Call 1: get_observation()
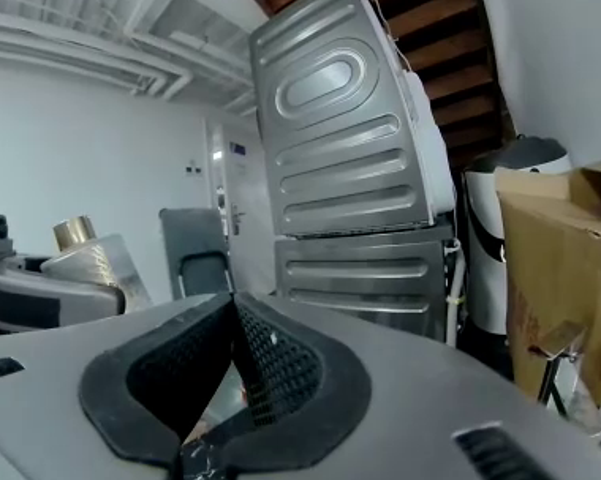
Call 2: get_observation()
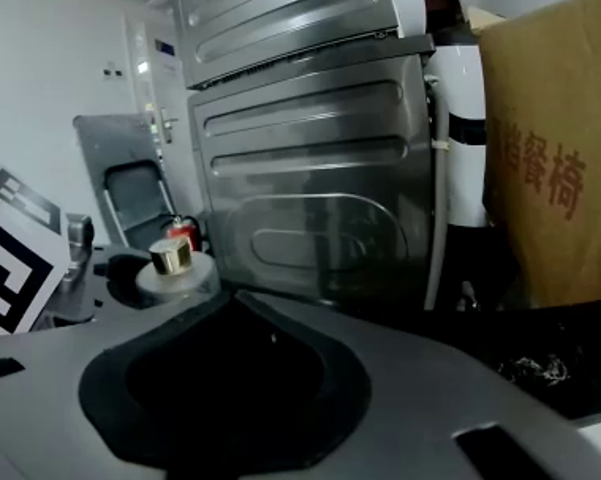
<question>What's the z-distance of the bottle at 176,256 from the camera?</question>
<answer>158 mm</answer>
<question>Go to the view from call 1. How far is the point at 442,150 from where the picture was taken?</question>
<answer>571 mm</answer>
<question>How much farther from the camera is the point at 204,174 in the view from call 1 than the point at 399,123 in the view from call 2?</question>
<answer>1804 mm</answer>
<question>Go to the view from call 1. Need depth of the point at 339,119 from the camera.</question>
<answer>636 mm</answer>
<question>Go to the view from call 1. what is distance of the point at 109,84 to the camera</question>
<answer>1275 mm</answer>
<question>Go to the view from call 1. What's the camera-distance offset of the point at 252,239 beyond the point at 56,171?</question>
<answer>1562 mm</answer>
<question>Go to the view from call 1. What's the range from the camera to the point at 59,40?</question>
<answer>659 mm</answer>
